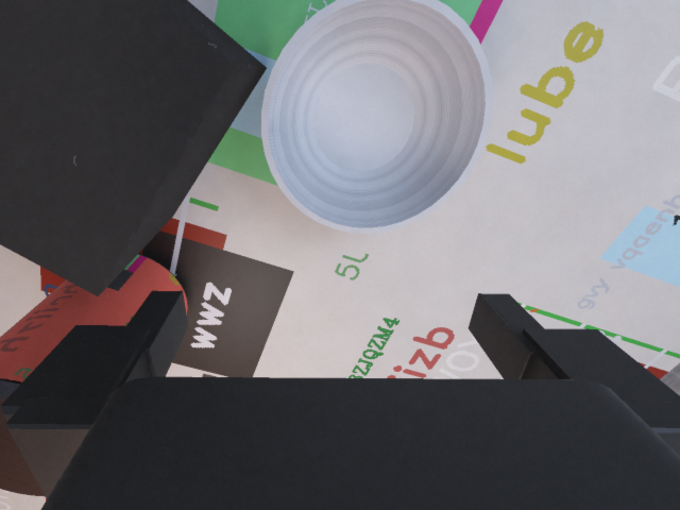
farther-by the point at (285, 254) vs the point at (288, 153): 5cm
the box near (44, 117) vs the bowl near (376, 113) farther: the bowl
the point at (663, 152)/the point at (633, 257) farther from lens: the point at (633, 257)
